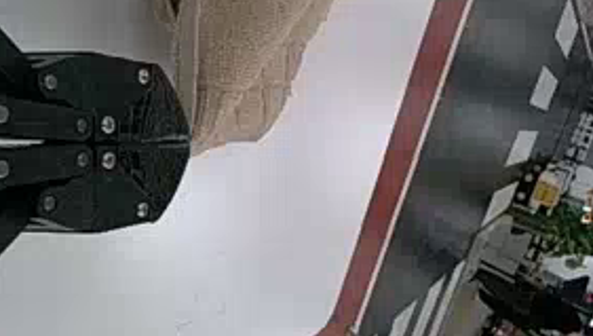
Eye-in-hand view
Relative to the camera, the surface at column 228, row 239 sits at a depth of 0.4 m.
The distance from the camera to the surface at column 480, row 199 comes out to 5.6 m.
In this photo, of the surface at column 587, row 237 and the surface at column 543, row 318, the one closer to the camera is the surface at column 543, row 318.
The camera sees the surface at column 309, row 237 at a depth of 0.6 m.
